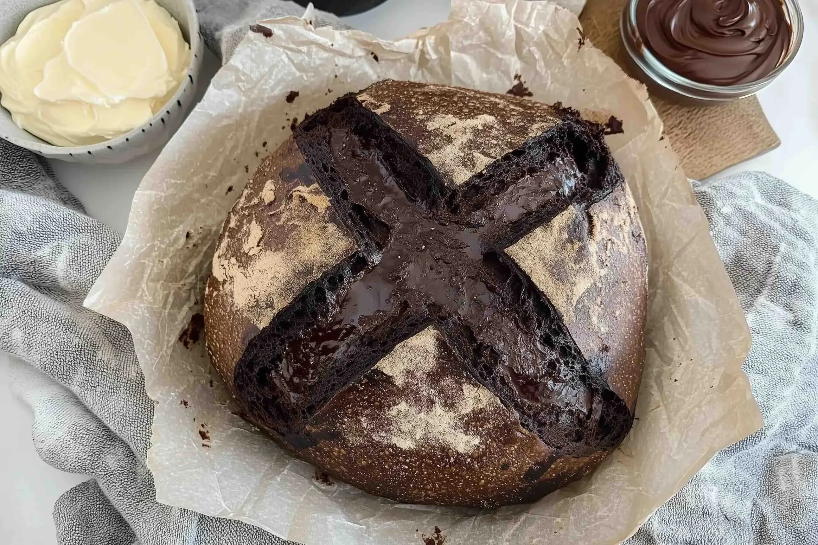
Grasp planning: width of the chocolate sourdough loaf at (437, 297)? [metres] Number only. 0.220
